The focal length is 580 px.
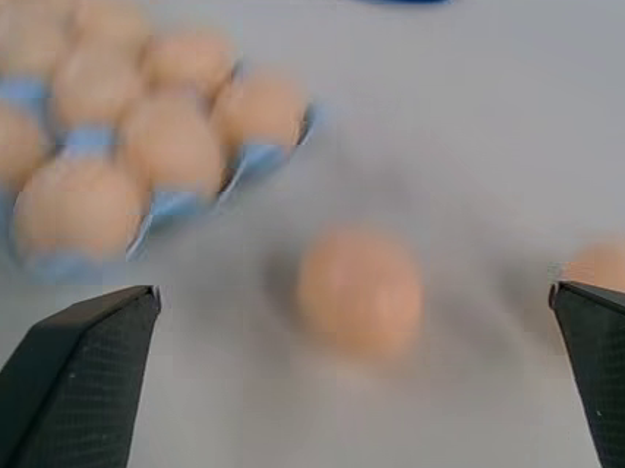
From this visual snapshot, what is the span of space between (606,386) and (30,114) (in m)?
0.236

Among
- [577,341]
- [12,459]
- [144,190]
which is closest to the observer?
[12,459]

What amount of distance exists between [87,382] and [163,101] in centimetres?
18.9

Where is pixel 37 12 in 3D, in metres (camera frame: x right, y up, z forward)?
(-0.139, 0.112, 0.299)

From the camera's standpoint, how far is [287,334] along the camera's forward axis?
204 millimetres

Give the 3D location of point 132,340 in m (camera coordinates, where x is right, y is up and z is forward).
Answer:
(-0.028, -0.017, 0.090)

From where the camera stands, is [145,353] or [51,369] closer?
[51,369]

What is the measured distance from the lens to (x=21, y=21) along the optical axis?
0.291m

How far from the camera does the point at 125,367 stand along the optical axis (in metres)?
0.086

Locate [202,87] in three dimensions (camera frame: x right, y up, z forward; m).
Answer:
(-0.050, 0.067, 0.269)

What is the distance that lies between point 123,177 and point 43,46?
11.1cm

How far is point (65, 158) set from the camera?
21.4 centimetres

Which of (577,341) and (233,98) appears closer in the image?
(577,341)

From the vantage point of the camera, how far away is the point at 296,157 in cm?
29.3

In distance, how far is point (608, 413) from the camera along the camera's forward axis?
8.3cm

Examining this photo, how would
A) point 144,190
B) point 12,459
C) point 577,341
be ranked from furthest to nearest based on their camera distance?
point 144,190, point 577,341, point 12,459

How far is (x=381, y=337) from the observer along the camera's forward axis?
0.178 m

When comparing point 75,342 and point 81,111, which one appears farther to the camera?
point 81,111

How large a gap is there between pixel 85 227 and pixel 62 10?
0.162m

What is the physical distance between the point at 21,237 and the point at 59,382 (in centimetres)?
15.6

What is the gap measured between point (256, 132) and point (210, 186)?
36 mm

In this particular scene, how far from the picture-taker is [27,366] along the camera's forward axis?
68mm

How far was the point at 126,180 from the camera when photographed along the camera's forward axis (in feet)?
0.696
